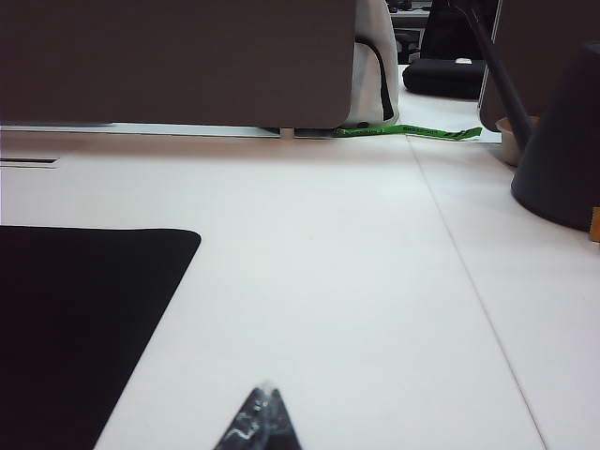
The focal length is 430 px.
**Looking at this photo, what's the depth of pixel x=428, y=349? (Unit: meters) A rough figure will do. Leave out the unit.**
0.31

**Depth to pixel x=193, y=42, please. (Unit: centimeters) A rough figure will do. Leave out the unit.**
63

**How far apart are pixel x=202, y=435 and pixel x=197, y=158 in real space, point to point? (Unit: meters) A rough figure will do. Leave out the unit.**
0.45

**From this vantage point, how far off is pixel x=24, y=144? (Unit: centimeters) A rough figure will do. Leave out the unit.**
68

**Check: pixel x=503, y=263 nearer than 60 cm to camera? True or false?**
true

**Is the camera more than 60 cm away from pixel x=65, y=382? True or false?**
false

